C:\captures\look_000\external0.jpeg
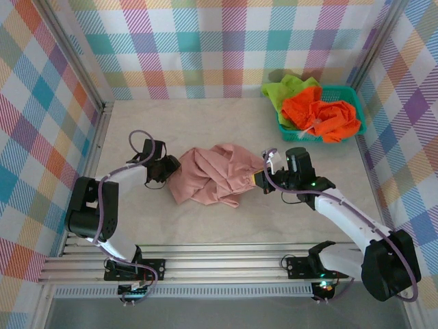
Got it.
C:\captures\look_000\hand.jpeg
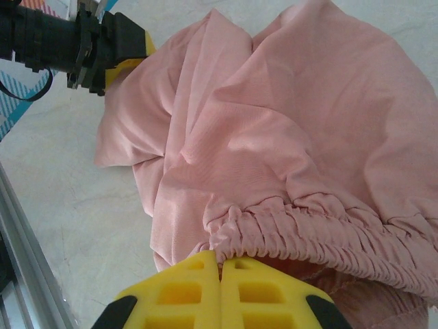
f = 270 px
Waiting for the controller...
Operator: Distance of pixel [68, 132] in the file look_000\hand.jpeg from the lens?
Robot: 18.0 inches
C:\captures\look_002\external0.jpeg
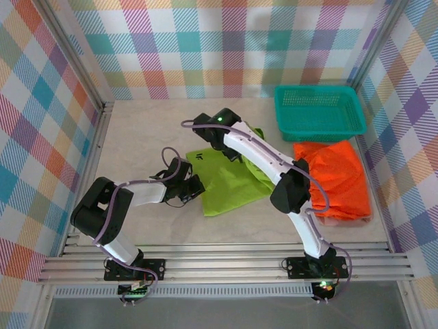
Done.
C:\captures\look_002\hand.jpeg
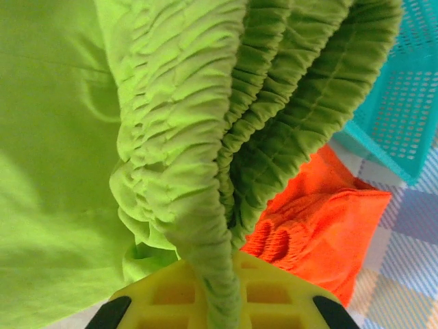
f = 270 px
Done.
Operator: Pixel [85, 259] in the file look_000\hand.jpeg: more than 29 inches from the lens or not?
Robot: Nope
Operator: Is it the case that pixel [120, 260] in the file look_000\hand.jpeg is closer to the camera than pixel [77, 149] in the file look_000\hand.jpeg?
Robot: Yep
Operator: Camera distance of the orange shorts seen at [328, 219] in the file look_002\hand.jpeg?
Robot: 13.1 inches
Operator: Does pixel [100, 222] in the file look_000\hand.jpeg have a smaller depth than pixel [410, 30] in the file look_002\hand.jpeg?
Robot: Yep
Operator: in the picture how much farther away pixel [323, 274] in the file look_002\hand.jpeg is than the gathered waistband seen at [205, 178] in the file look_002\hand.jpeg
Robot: 11.3 inches
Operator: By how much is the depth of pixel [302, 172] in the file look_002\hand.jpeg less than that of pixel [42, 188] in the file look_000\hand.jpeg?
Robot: 3.3 inches
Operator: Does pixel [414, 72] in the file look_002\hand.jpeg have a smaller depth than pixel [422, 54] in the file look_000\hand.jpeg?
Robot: Nope
